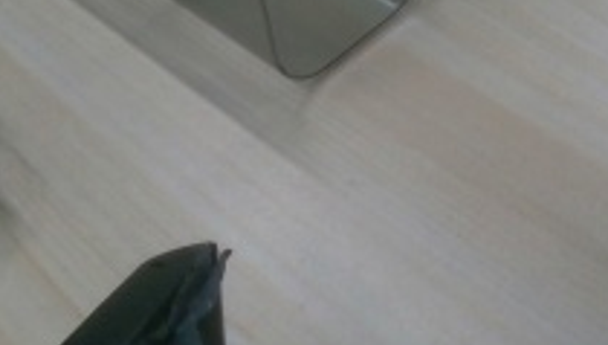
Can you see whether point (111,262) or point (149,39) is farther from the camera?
Point (149,39), I'd say.
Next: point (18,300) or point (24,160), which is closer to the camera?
Point (18,300) is closer.
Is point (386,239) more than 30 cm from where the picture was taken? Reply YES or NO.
NO
